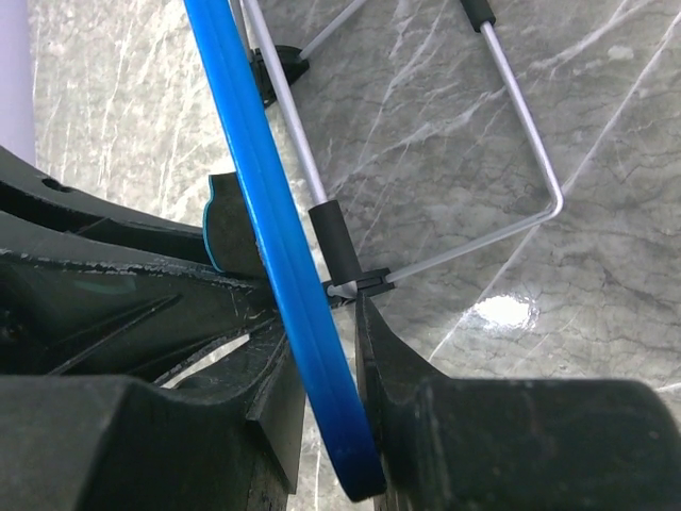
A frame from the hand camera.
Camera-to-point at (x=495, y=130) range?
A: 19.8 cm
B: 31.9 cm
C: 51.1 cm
A
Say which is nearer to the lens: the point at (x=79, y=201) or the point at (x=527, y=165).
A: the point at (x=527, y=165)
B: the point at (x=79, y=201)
B
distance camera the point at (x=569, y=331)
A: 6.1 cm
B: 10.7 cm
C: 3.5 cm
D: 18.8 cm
D
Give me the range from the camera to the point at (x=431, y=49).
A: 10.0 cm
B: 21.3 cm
B
